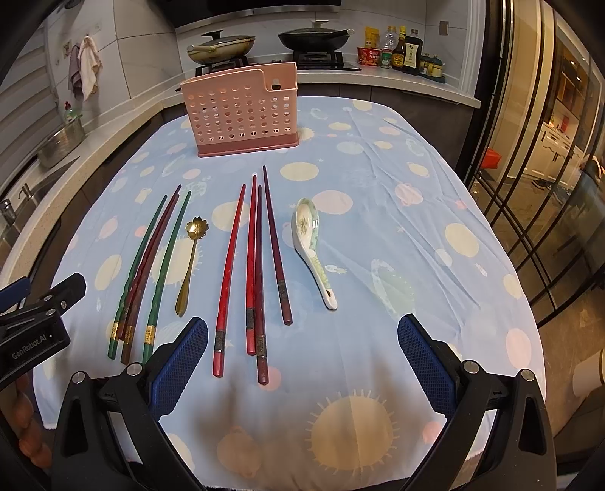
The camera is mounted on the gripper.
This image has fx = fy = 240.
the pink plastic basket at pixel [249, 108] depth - 31 centimetres
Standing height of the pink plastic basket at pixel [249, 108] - 14 centimetres
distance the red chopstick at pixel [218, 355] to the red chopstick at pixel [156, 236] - 18 centimetres
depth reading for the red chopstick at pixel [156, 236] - 25 centimetres
